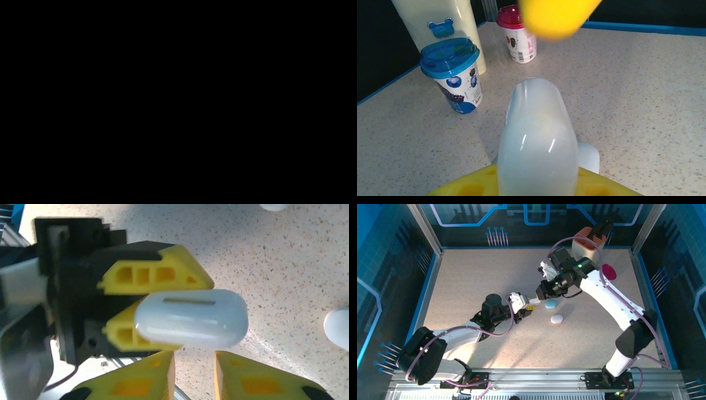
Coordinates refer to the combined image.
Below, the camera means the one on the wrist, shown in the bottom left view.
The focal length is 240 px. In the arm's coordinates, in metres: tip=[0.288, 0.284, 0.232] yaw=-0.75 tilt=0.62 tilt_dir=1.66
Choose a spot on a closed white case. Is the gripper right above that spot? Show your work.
Closed white case: at (193, 317)
Where the gripper would land: (214, 346)
Error right in the image ≈ -0.010 m
Error up in the image ≈ 0.012 m
Image right, in the arm's axes = (cos(yaw), sin(yaw)) = (cos(-0.75), sin(-0.75)) = (0.732, -0.682)
Image up, in the arm's axes = (-sin(yaw), cos(yaw)) = (0.682, 0.732)
Move = error right × image right + error up × image up = -0.010 × (0.732, -0.682) + 0.012 × (0.682, 0.732) = (0.001, 0.016) m
New position = tip + move = (0.288, 0.284) + (0.001, 0.016) = (0.289, 0.300) m
Length of the move = √(0.001² + 0.016²) = 0.016 m
Lined up (within 0.02 m)? 0.016 < 0.02, so yes
